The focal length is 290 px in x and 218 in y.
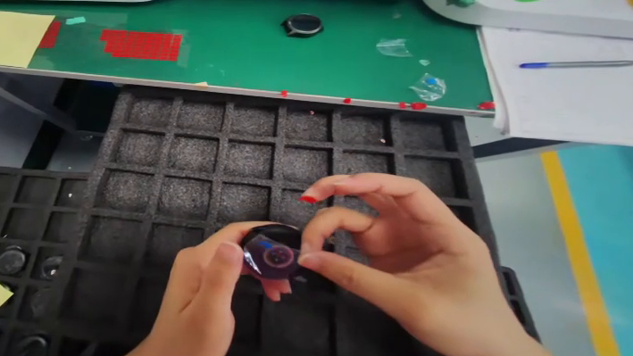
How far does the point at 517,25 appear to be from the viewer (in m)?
0.436

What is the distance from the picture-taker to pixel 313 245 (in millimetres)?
188

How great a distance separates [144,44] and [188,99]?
107 millimetres

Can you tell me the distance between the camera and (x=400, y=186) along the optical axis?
179mm

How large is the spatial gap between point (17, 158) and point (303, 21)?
88.2 cm

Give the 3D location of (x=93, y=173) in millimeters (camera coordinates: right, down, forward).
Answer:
(-246, 2, 272)

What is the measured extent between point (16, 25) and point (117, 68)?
163mm

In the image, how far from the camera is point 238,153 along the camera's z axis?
34.9 cm

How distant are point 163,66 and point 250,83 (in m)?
0.110

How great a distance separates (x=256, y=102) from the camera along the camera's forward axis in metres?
0.356

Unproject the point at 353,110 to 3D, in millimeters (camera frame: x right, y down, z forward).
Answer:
(46, -114, 397)

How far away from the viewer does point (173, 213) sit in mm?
313

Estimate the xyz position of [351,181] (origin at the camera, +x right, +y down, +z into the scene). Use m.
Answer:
(0.017, 0.001, 0.175)

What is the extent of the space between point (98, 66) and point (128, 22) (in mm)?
95

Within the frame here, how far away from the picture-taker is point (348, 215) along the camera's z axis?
0.209 metres

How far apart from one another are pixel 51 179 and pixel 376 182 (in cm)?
49.7

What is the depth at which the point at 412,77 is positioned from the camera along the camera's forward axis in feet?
1.241

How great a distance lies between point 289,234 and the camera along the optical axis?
0.684ft
